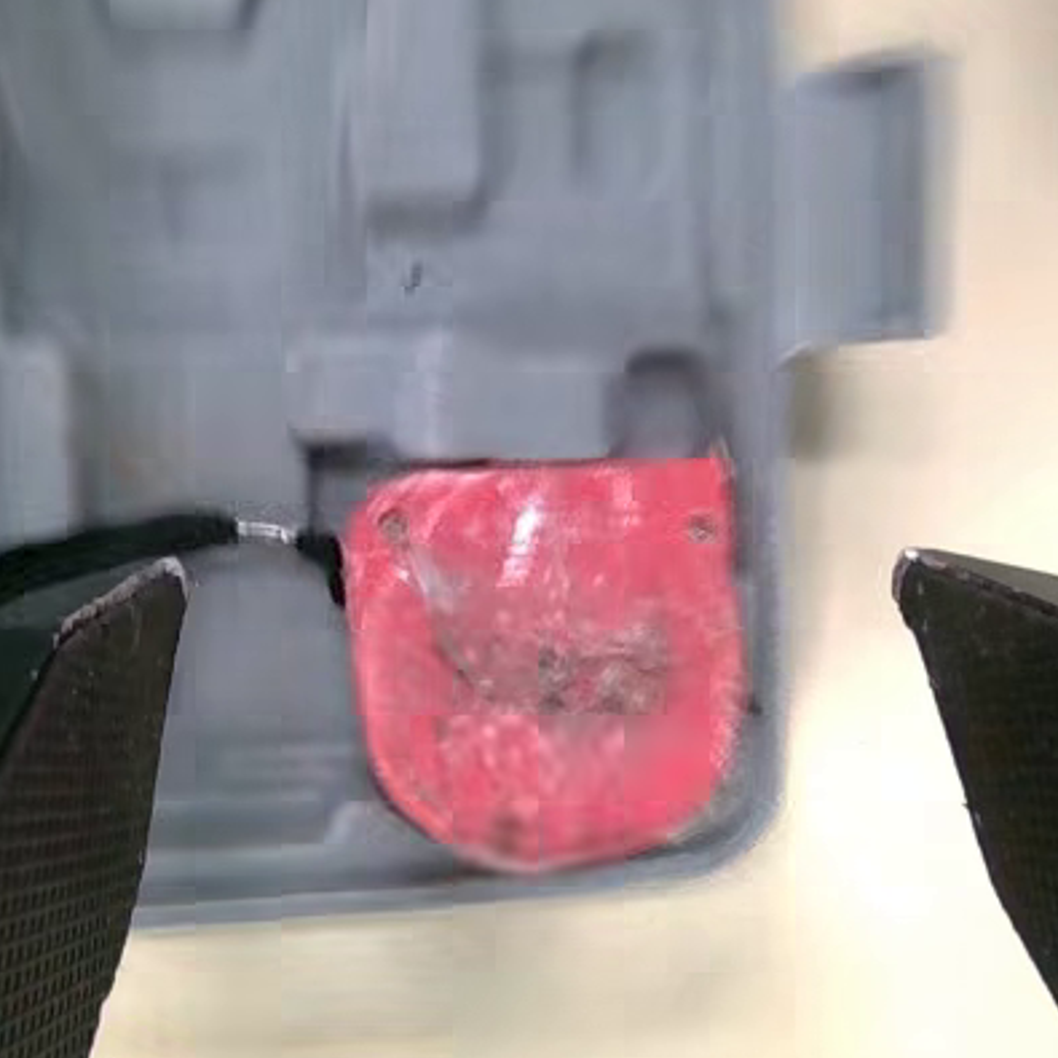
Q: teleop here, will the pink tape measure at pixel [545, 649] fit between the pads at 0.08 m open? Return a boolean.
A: true
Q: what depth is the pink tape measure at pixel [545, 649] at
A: 0.152 m
